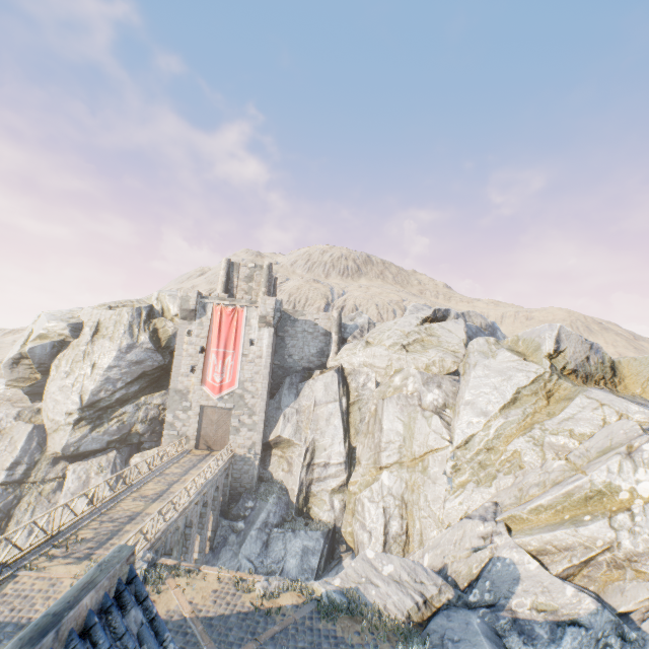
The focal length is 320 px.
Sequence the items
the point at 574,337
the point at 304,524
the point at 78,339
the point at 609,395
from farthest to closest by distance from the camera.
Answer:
the point at 78,339 → the point at 304,524 → the point at 574,337 → the point at 609,395

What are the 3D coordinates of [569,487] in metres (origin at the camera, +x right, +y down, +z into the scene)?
(9.56, 6.35, 12.66)

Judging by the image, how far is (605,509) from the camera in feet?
39.1

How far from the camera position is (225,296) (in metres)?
31.7

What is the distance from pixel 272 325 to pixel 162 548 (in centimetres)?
1947

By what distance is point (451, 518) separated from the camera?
17672 millimetres

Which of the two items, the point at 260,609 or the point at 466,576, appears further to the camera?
the point at 466,576

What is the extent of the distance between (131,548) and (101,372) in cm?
3269

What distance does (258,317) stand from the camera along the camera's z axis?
1237 inches

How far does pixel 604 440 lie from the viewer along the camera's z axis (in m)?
14.3

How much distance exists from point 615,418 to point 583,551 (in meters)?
8.40

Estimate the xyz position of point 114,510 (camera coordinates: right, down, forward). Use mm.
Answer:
(-10973, 9704, 16922)

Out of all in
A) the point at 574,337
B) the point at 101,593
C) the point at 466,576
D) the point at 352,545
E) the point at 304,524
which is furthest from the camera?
the point at 304,524

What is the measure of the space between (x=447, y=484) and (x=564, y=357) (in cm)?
1101

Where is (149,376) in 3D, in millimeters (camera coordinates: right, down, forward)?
(-17157, 5122, 31828)

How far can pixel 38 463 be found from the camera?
28469 mm

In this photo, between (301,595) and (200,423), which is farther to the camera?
(200,423)

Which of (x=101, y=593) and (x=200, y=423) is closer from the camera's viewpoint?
(x=101, y=593)

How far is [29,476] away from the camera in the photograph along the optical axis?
90.9ft

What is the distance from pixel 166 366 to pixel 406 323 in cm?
2447

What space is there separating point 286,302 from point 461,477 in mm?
57065

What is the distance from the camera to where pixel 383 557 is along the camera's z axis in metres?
13.4

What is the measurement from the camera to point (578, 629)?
8859 millimetres
